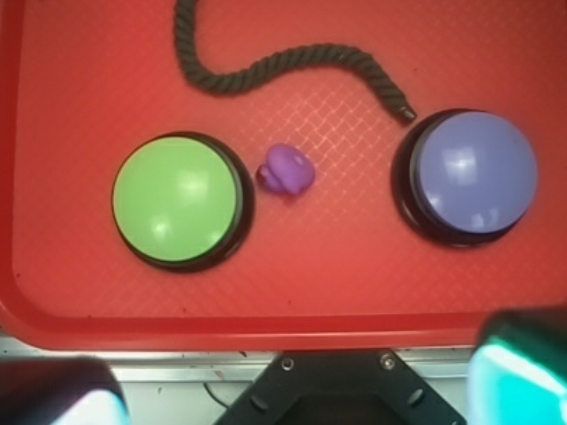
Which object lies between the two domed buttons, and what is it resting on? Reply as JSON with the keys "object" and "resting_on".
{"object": "small purple object", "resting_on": "red tray"}
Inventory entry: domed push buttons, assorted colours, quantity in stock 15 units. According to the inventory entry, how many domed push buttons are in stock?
There are 15 units in stock.
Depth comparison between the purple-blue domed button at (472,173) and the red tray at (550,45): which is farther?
red tray
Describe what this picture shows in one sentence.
A red tray seen from above holds a green domed button, a purple-blue domed button, a small purple object and a dark twisted rope, with parts of a gripper visible at the bottom edge.
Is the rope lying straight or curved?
The rope is lying in a curved, wavy shape.
